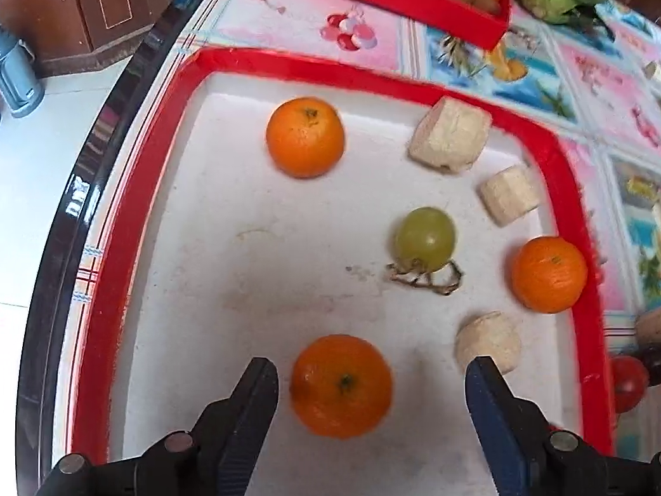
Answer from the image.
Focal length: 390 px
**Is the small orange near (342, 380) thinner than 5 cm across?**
Yes.

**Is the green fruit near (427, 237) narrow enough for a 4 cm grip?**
Yes.

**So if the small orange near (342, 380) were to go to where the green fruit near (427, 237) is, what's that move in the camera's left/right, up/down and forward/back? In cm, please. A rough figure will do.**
Right by 3 cm, then up by 5 cm, then forward by 4 cm.

